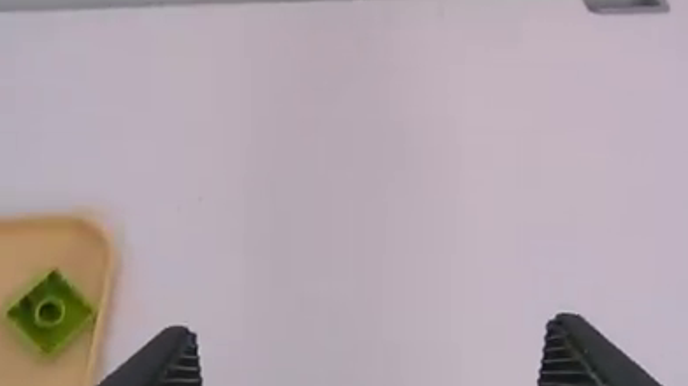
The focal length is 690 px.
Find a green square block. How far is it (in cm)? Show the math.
Location: (55, 313)
Edges: (29, 291), (72, 337)
Span in the image = √((72 − 29)² + (337 − 291)²) = 63 px
True span ≈ 3.1 cm
Depth = focal length × true span ÷ span in the image = 690 × 3.1 ÷ 63 = 34.0 cm
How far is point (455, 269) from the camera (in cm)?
37.3
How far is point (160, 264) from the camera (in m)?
0.372
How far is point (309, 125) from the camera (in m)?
0.443
